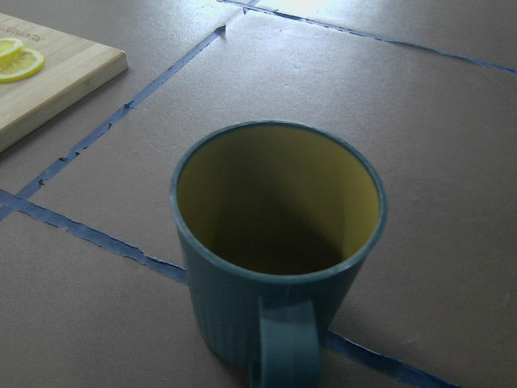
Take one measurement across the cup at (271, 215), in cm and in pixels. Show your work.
True size ≈ 11.8 cm
Edge pixels: (214, 351), (309, 127)
Apparent size = √((309 - 214)² + (351 - 127)²) = 243 px
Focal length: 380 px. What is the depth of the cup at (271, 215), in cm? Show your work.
Distance from the camera = focal length × true size / apparent size = 380 × 11.8 / 243 = 18.5 cm
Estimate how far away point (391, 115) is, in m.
0.350
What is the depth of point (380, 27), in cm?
48.7
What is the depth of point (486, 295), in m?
0.226
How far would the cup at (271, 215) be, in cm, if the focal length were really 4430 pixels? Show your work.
Distance from the camera = focal length × true size / apparent size = 4430 × 11.8 / 243 = 215.1 cm
